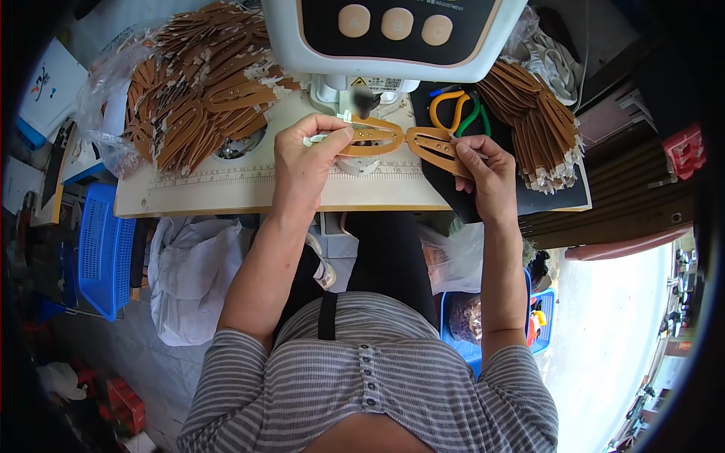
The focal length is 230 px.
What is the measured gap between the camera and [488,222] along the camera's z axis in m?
0.260

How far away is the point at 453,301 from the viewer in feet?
3.069

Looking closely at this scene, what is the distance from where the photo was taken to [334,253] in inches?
39.69

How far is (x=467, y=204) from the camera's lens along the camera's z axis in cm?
28.6

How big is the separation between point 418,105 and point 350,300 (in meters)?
0.345

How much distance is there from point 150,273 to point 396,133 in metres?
0.706

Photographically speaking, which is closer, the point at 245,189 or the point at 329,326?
the point at 245,189

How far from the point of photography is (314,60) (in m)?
0.075

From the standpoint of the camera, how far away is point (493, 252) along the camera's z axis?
0.274m

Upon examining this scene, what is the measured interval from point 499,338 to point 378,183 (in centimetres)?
29.7

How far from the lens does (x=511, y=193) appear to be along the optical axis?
227mm

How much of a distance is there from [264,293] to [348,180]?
6.71 inches

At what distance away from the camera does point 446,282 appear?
797 mm

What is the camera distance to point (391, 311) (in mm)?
384

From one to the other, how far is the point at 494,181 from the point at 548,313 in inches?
62.73

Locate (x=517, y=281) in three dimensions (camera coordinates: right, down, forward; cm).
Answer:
(22.2, 8.2, 26.0)

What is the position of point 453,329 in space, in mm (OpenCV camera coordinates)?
(424, 475, 884)

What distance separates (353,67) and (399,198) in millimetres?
221

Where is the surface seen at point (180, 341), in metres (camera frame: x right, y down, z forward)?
(-0.446, 0.301, 0.396)
